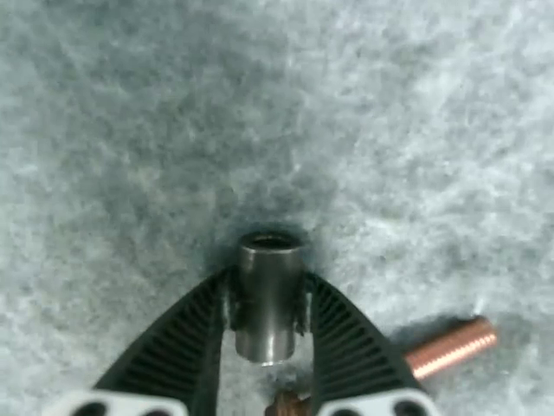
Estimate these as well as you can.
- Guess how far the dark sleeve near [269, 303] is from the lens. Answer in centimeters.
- about 10.8 centimeters
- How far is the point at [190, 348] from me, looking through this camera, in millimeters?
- about 91 millimeters
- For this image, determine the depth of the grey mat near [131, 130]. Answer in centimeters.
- about 11.1 centimeters
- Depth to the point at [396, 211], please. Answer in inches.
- about 4.4 inches
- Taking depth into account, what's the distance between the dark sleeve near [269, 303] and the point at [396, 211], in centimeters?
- about 4.5 centimeters
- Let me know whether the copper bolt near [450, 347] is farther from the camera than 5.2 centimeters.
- yes
